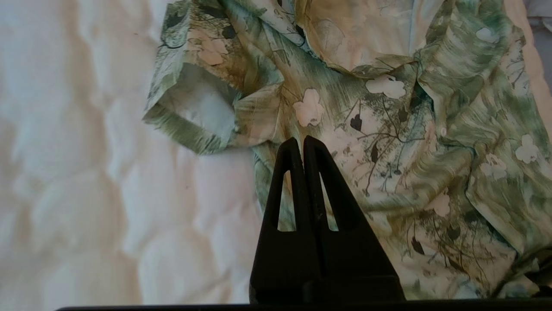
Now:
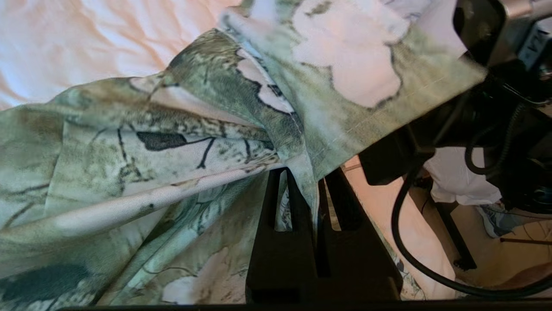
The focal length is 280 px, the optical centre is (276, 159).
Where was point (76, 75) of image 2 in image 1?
out of view
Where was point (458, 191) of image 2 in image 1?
out of view
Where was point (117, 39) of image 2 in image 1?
out of view
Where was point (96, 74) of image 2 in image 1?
out of view
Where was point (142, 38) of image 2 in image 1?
out of view
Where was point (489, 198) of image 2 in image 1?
out of view
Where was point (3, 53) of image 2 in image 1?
out of view
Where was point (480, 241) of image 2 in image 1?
out of view
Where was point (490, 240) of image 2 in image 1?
out of view
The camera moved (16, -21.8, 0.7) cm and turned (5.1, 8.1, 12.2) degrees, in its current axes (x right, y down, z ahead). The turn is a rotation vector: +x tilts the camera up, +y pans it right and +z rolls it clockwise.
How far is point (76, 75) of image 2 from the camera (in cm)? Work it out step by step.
Same point in image 1: out of view, so can't triangulate
Depth ≈ 39.0 cm
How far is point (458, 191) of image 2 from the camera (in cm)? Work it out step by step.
Same point in image 1: out of view, so can't triangulate
Depth ≈ 100.2 cm
